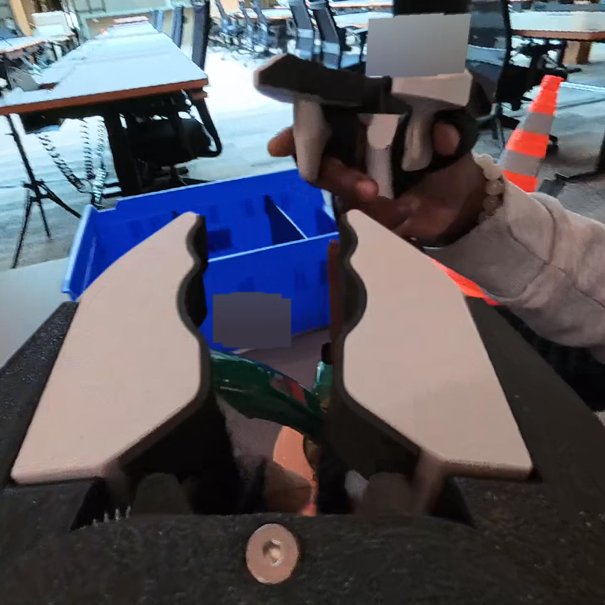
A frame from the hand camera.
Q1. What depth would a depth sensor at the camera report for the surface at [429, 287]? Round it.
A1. 10 centimeters.

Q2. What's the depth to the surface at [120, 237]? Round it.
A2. 51 centimeters.

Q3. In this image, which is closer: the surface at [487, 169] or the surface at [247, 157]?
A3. The surface at [487, 169].

